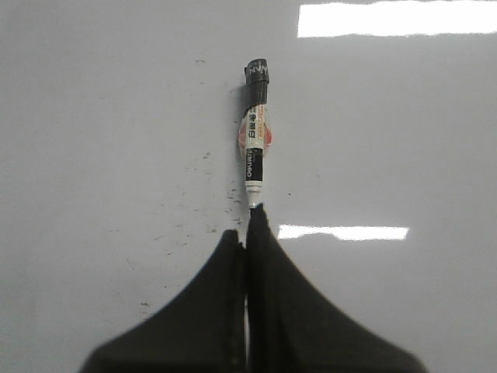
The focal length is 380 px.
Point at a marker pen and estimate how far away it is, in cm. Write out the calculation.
Location: (258, 135)
Edge pixels: (255, 60), (255, 207)
Apparent size = 207 - 60 = 147 px
Physical size: about 12.7 cm
Distance = focal length * physical size / apparent size = 380 * 12.7 / 147 = 32.8 cm
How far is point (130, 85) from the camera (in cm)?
35.9
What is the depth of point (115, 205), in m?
0.336
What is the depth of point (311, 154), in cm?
34.5
